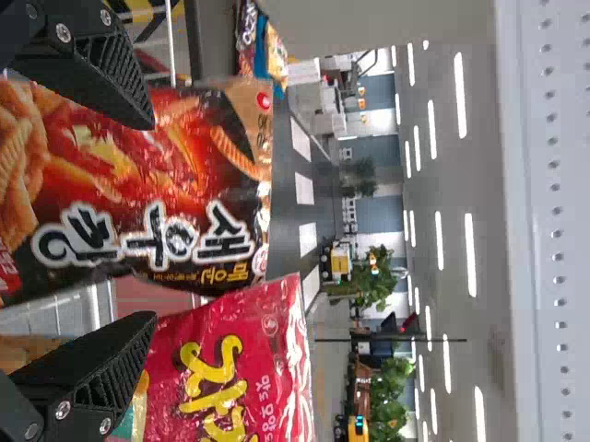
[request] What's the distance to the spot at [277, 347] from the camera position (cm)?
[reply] Approx. 23.8 centimetres
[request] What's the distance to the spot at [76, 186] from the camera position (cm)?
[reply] Approx. 21.1 centimetres
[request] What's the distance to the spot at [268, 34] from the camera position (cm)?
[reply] Approx. 136.2 centimetres
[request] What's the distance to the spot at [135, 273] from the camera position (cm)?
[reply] Approx. 23.0 centimetres
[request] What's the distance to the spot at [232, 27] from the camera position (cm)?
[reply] Approx. 124.5 centimetres
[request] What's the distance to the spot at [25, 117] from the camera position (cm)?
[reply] Approx. 20.7 centimetres
